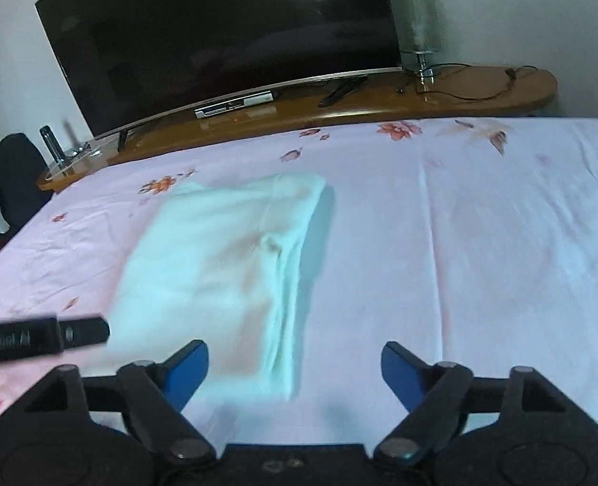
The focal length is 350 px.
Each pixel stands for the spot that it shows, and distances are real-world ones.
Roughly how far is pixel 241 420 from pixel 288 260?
136 mm

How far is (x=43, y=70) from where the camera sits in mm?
1373

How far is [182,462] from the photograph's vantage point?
0.050 meters

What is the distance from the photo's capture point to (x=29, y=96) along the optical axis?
1497mm

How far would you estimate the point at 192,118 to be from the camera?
119.0 centimetres

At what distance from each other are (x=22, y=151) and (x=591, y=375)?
2593 mm

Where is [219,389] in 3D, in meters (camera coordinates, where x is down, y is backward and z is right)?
(0.108, -0.242, -0.059)

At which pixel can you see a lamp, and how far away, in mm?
[418,30], 884 mm

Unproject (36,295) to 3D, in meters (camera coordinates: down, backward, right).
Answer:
(0.072, -0.412, -0.386)

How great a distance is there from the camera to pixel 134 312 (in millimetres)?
292

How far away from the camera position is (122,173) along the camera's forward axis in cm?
67.4

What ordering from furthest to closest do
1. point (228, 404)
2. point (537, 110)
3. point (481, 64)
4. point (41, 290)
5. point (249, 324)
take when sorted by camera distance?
point (481, 64) → point (537, 110) → point (41, 290) → point (249, 324) → point (228, 404)

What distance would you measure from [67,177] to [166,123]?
1.668 ft

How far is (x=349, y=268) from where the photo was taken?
1.012 ft

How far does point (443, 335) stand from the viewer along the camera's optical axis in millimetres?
233

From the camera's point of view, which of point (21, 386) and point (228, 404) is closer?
point (228, 404)

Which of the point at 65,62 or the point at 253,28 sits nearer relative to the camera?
the point at 253,28

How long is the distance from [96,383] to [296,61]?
102.8 centimetres
